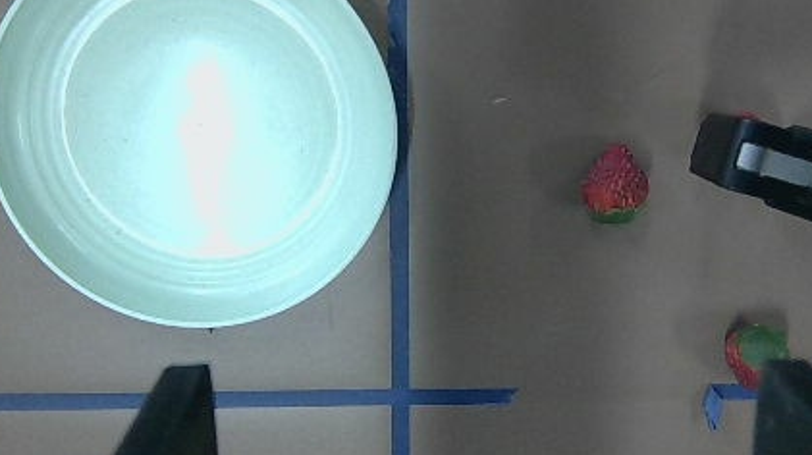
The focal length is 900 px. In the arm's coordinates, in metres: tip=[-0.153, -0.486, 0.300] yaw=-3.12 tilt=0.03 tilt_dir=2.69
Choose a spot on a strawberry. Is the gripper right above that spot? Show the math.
Strawberry: at (616, 187)
Spot straight below the gripper: (439, 113)
Gap right in the picture ≈ 0.084 m
Gap up in the picture ≈ -0.034 m
Picture right, in the arm's axes = (cos(yaw), sin(yaw)) = (cos(-3.12), sin(-3.12)) = (-1.000, -0.022)
Picture up, in the arm's axes = (-sin(yaw), cos(yaw)) = (0.022, -1.000)
Move = gap right × picture right + gap up × picture up = 0.084 × (-1.000, -0.022) + (-0.034) × (0.022, -1.000) = (-0.085, 0.032) m
New position = tip + move = (-0.153, -0.486) + (-0.085, 0.032) = (-0.238, -0.454) m
Distance to move = √((-0.085)² + 0.032²) = 0.091 m
Lined up (within 0.02 m)? 0.091 ≥ 0.02, so no
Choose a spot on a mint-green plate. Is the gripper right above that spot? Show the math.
Mint-green plate: at (191, 141)
Spot straight below the gripper: (439, 113)
Gap right in the picture ≈ -0.123 m
Gap up in the picture ≈ -0.010 m
Picture right, in the arm's axes = (cos(yaw), sin(yaw)) = (cos(-3.12), sin(-3.12)) = (-1.000, -0.022)
Picture up, in the arm's axes = (-sin(yaw), cos(yaw)) = (0.022, -1.000)
Move = gap right × picture right + gap up × picture up = -0.123 × (-1.000, -0.022) + (-0.010) × (0.022, -1.000) = (0.123, 0.013) m
New position = tip + move = (-0.153, -0.486) + (0.123, 0.013) = (-0.030, -0.473) m
Distance to move = √(0.123² + 0.013²) = 0.124 m
Lined up (within 0.02 m)? 0.124 ≥ 0.02, so no
